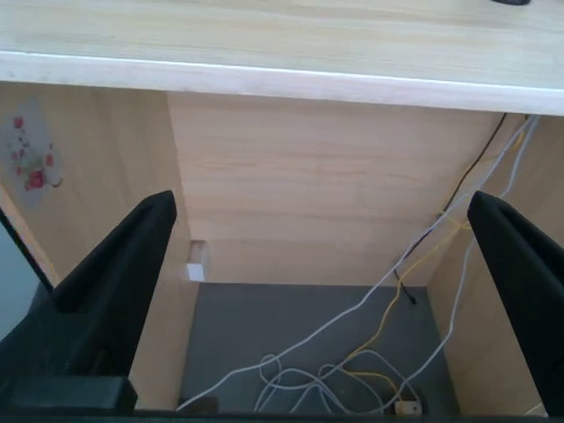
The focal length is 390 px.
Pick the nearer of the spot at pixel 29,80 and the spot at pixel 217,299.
The spot at pixel 29,80.
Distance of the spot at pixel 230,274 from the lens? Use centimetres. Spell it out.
One hundred twenty-one centimetres.
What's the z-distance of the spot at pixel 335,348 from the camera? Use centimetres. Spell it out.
One hundred thirteen centimetres.
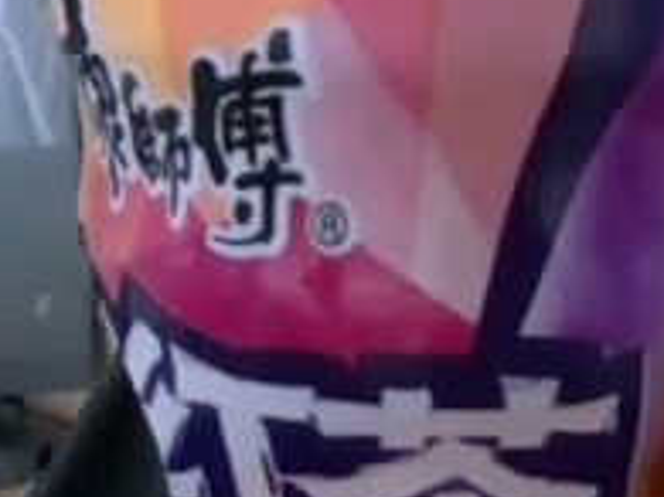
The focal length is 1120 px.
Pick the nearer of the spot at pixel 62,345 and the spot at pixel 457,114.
The spot at pixel 457,114.
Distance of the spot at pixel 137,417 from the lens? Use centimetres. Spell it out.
Ten centimetres.
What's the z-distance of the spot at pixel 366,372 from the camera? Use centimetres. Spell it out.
Seven centimetres.
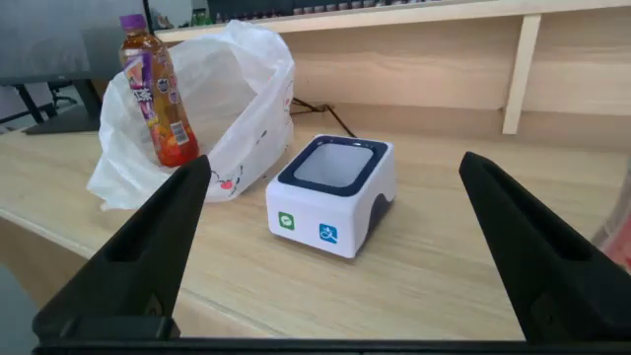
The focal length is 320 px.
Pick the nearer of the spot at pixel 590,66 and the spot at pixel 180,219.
The spot at pixel 180,219.
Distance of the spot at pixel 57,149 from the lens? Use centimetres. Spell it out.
Sixty-nine centimetres.
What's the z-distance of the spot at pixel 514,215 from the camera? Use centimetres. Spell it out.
Nine centimetres.
